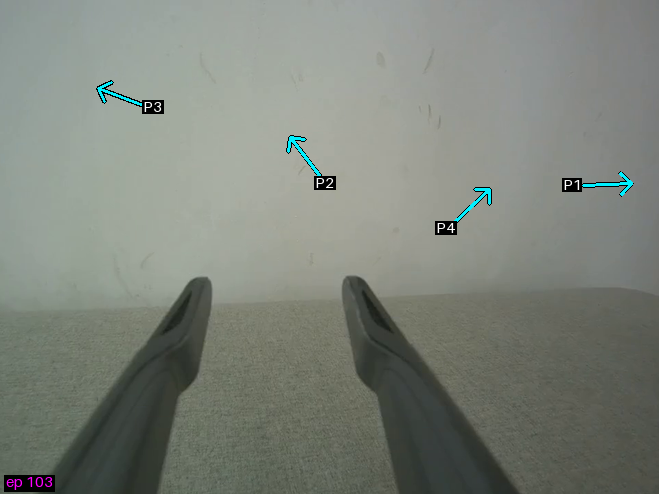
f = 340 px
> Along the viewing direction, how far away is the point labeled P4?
Around 525 mm.
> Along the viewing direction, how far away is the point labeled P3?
The camera is 321 mm from the point labeled P3.
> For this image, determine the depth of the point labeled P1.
Depth: 602 mm.
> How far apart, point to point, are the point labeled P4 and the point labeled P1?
~280 mm
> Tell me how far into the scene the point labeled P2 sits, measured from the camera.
Around 405 mm.
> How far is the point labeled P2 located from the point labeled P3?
Looks like 215 mm.
